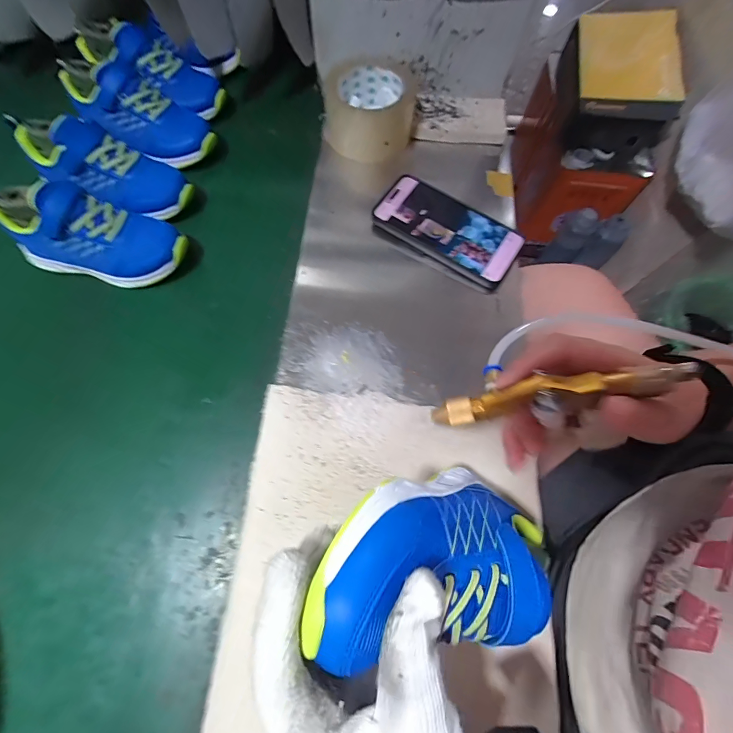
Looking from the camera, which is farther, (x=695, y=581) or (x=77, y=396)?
(x=77, y=396)

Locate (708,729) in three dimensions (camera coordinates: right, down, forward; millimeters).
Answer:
(153, 163, 167)

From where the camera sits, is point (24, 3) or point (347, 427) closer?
point (347, 427)

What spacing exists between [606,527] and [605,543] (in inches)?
0.69

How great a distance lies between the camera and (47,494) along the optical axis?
13.18 inches

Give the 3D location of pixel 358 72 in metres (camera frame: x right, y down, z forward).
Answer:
(-0.010, -0.354, 0.448)

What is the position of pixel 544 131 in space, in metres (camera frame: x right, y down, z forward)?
(0.522, -0.688, 1.091)

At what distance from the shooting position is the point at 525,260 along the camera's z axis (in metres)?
1.151

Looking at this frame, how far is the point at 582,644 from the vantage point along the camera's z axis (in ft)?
1.013

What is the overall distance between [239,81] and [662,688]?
2.401 feet

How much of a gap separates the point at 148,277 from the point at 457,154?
1.343 ft

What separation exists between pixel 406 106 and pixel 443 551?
0.456m

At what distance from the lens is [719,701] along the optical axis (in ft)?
0.554

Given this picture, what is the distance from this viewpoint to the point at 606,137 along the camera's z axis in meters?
0.823

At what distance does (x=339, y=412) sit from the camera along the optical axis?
33.6 cm

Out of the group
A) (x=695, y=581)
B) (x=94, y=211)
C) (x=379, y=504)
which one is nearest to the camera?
(x=379, y=504)

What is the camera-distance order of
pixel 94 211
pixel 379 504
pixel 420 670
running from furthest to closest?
pixel 94 211
pixel 379 504
pixel 420 670

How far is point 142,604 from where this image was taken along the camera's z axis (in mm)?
308

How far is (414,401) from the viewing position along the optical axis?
35.3 cm

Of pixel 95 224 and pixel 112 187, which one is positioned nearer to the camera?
pixel 95 224

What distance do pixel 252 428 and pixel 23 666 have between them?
0.249 m

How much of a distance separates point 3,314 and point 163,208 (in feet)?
0.769

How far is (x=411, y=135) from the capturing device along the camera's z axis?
454 millimetres
